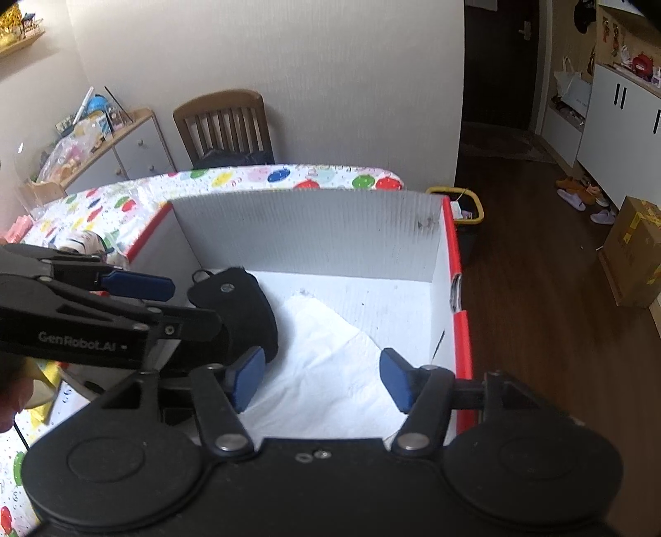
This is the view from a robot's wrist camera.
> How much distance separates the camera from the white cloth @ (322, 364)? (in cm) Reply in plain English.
From where the picture was taken, the white cloth @ (322, 364) is about 25.8 cm away.
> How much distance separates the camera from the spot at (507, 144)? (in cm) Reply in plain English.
From where the picture was taken, the spot at (507, 144) is about 198.2 cm away.
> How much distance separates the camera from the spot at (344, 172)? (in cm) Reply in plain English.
From where the picture was taken, the spot at (344, 172) is about 47.2 cm away.
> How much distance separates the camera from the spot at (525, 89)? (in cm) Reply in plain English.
From where the picture was taken, the spot at (525, 89) is about 185.1 cm away.
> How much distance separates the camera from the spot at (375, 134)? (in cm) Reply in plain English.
From where the picture was taken, the spot at (375, 134) is about 108.8 cm away.
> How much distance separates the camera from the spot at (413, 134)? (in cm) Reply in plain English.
From where the picture was taken, the spot at (413, 134) is about 105.7 cm away.
